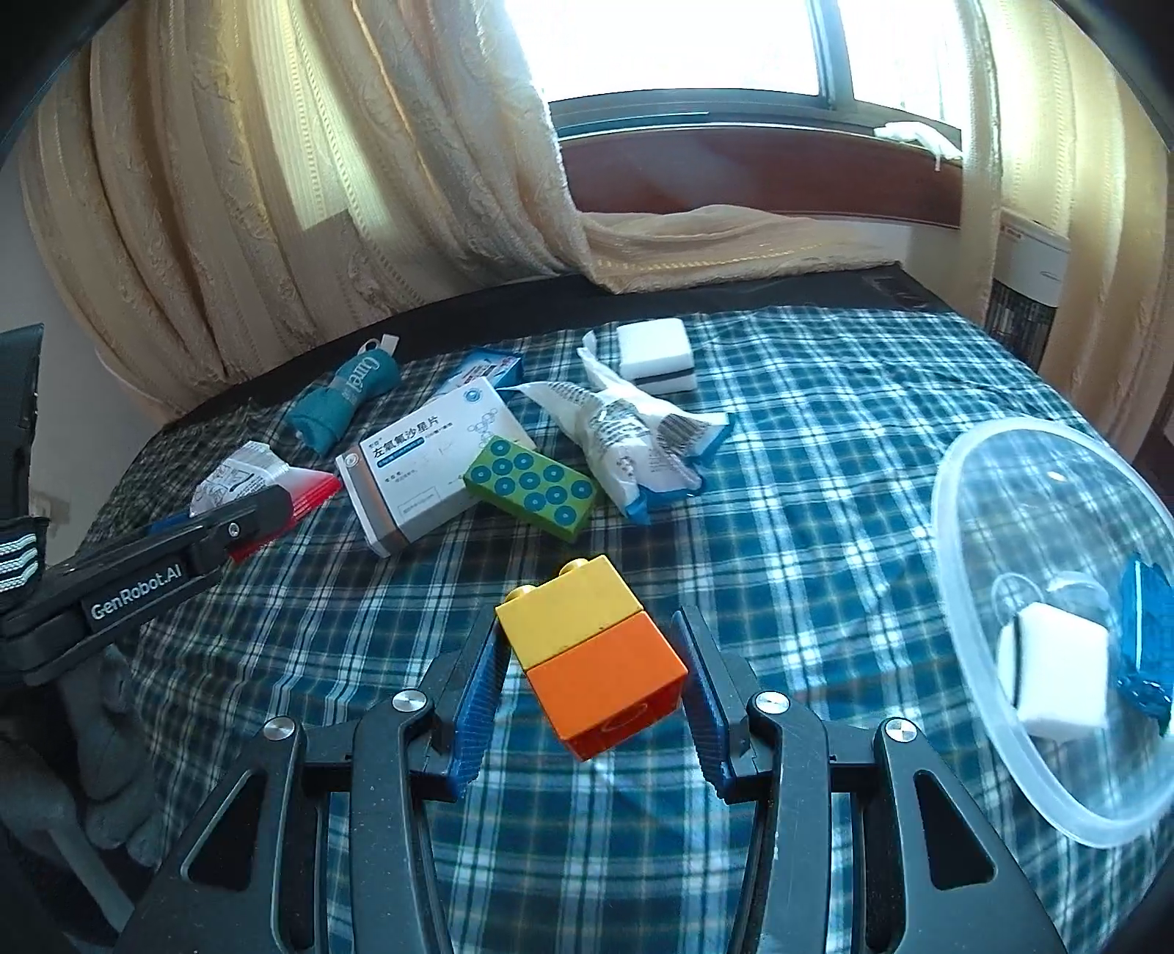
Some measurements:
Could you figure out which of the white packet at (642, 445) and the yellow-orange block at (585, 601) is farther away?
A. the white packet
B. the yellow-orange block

A. the white packet

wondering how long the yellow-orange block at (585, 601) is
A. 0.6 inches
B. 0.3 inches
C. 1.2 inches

C. 1.2 inches

